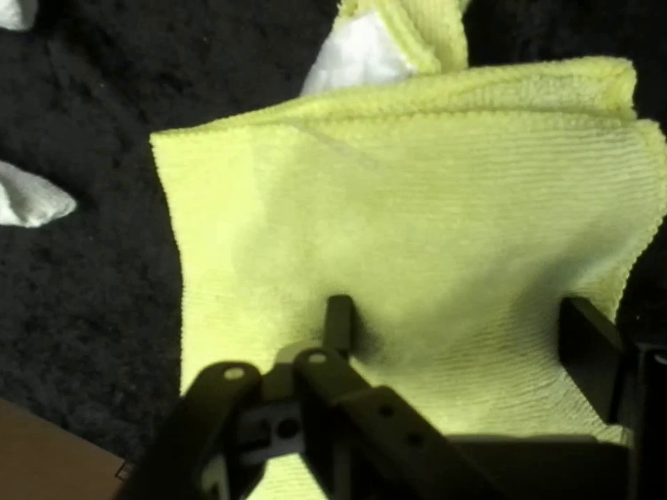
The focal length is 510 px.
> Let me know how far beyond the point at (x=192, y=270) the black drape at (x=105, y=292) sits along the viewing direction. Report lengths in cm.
Around 4.2 cm deeper.
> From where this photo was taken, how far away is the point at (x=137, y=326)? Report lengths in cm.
Roughly 21.0 cm from the viewpoint.
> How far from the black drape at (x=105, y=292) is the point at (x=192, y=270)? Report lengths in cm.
About 6.3 cm.
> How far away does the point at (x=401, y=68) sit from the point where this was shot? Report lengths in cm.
Estimated at 13.1 cm.
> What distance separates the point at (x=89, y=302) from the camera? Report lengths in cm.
Roughly 21.0 cm from the viewpoint.
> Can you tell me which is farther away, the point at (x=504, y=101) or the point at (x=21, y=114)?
The point at (x=21, y=114) is further away.
